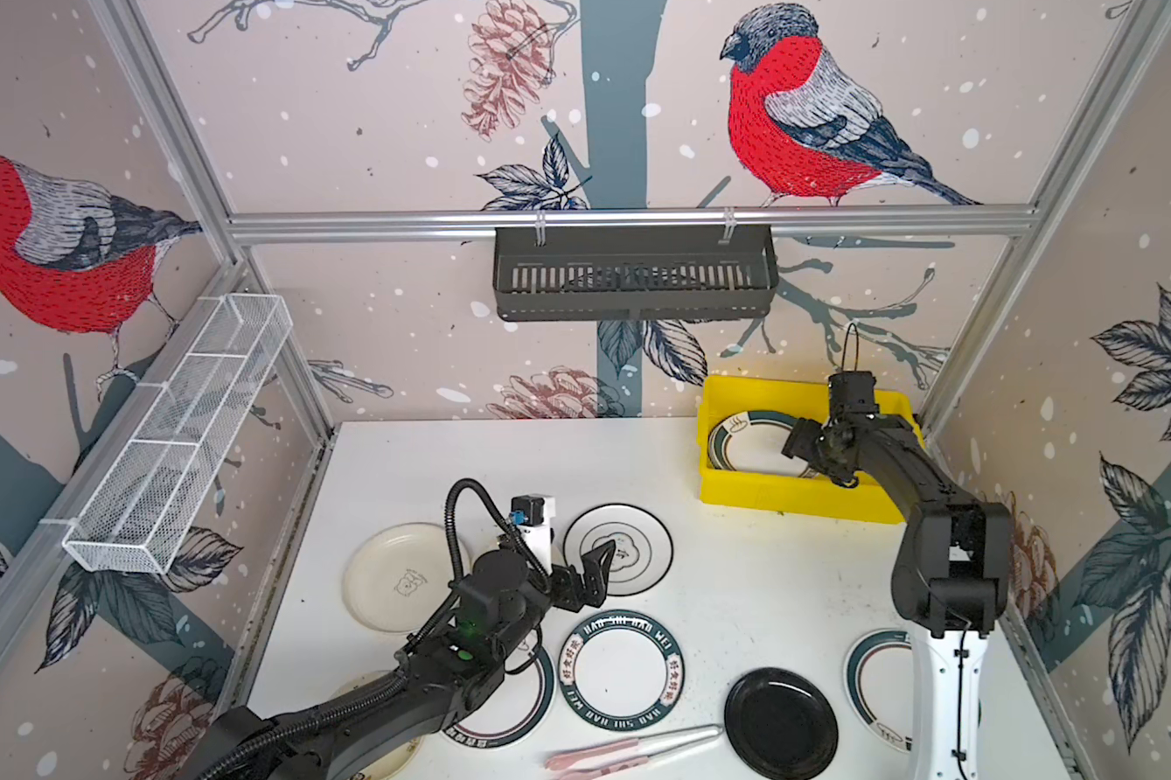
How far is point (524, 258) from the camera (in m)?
0.982
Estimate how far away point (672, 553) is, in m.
1.038
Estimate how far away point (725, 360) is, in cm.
120.2
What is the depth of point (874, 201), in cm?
97.0
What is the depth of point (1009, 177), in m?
0.932
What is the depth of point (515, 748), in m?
0.835
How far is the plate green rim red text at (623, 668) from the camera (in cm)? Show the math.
Actual span ~ 17.4 cm
Opposite edges: (623, 608), (623, 728)
Span in pixels = 728 - 608 = 120 px
Focal length ~ 640 px
Depth = focal length * actual span / span in pixels = 640 * 17.4 / 120 = 92.8 cm
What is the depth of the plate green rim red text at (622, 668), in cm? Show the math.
Actual span ~ 18.5 cm
Opposite edges: (558, 668), (687, 668)
Span in pixels = 687 - 558 = 129 px
Depth = focal length * actual span / span in pixels = 640 * 18.5 / 129 = 91.8 cm
